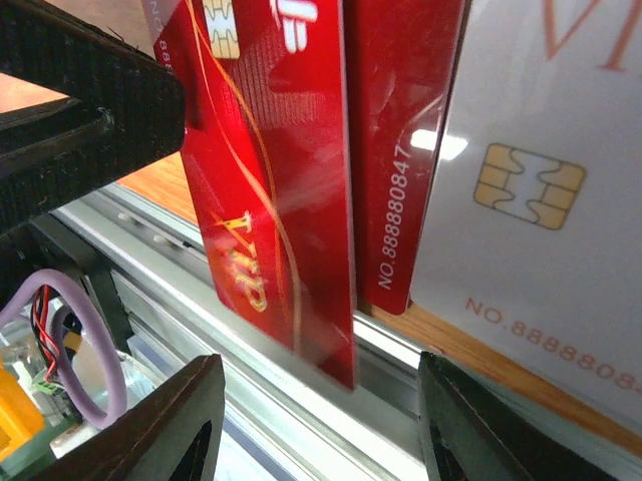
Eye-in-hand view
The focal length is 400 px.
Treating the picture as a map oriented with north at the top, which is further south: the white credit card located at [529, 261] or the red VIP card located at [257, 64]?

The white credit card.

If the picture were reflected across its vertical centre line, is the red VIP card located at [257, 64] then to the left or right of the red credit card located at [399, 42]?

Right.

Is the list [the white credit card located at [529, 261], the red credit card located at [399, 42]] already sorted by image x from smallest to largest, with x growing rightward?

No.

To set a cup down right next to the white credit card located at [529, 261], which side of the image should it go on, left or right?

Right.

